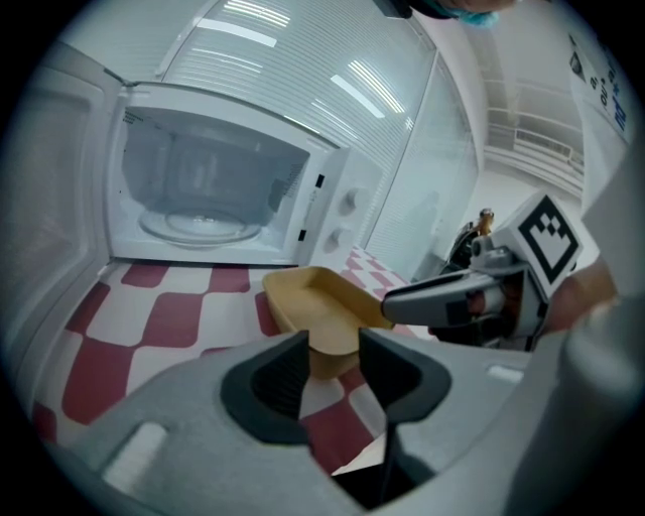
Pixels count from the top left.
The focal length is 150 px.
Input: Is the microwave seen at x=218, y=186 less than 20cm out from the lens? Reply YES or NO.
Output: NO
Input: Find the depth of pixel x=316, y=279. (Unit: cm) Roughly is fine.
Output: It's about 26cm away.
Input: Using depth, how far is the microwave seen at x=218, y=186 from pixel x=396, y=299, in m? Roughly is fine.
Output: That's roughly 0.50m.
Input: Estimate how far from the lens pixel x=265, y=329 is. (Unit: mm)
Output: Depth: 171mm.
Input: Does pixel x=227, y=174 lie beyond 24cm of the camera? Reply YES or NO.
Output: YES
